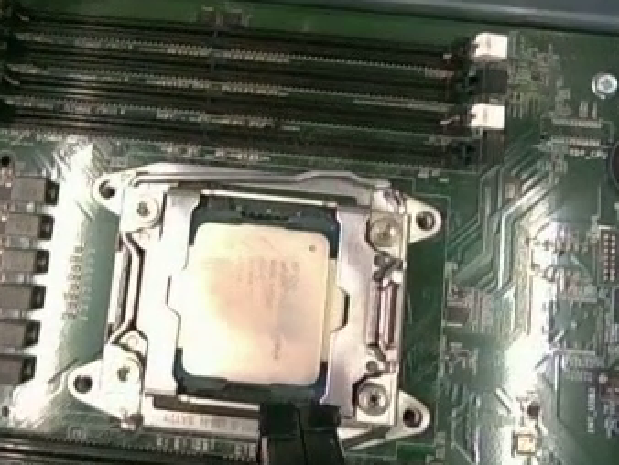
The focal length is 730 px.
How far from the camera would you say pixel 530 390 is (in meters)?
0.218

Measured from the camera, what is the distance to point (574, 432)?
0.715ft

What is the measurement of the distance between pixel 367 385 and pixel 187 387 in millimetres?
50

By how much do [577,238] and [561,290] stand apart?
0.016 m

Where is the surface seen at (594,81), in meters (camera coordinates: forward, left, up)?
(0.224, -0.086, 0.046)

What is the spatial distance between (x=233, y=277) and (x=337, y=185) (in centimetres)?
4.1

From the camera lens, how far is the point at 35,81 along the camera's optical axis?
209mm

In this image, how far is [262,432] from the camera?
14.7cm

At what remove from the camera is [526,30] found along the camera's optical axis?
22.4 cm

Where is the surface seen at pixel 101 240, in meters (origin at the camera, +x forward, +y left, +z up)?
(0.210, 0.061, -0.002)

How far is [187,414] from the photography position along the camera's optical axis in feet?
0.684

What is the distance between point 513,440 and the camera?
0.216 meters

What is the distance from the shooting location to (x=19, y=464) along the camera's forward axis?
204 mm

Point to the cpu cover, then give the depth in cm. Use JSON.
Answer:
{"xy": [376, 299], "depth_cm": 21.0}
